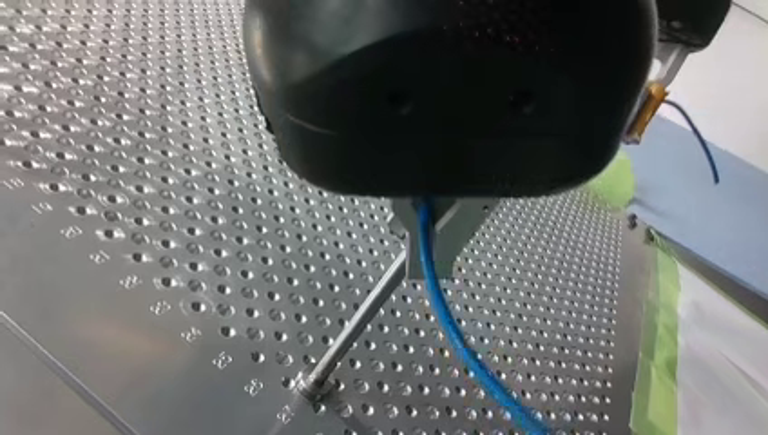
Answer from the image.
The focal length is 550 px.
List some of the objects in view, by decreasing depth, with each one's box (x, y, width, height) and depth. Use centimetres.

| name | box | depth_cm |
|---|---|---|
| green tape strip | [587, 150, 49, 60] | 83.0 |
| green tape strip | [630, 245, 51, 190] | 44.5 |

